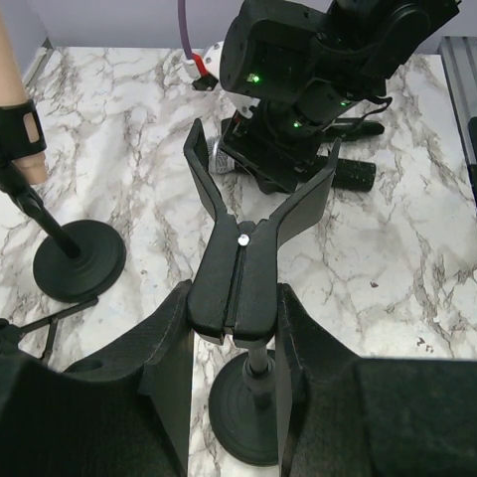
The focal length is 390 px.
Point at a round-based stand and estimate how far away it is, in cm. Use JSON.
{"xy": [71, 280], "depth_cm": 45.7}
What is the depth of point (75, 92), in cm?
66.2
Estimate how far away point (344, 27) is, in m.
0.305
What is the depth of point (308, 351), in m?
0.082
